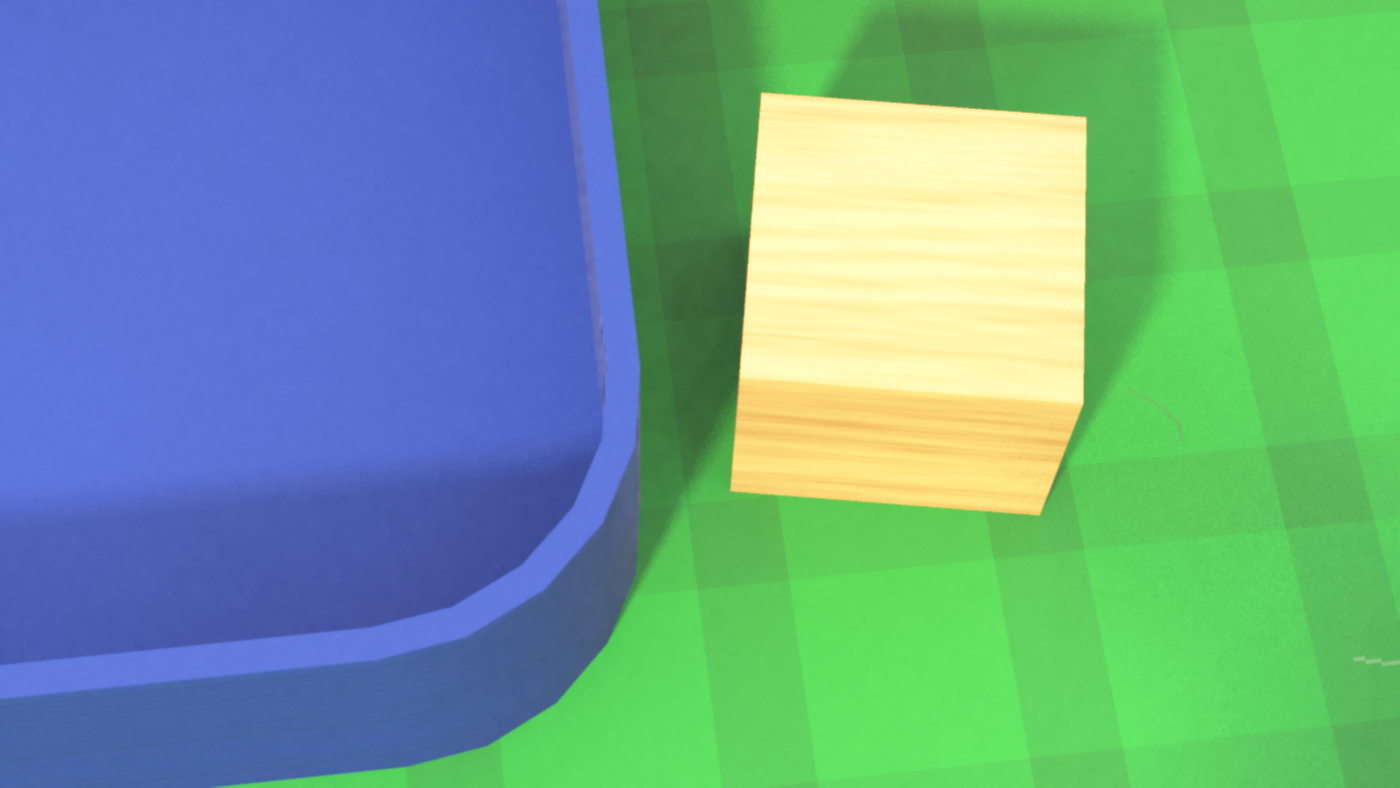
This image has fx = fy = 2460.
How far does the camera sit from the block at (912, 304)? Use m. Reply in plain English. Maybe 0.342m.
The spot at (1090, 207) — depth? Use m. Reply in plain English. The camera is 0.395m from the spot at (1090, 207).
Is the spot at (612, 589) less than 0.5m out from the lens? Yes
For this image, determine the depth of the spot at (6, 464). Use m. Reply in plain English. It's 0.369m away.
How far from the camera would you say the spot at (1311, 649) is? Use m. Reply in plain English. It's 0.364m away.
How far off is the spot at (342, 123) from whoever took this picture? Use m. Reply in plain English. Its depth is about 0.395m.
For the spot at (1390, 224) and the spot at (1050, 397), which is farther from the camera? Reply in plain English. Looks like the spot at (1390, 224).
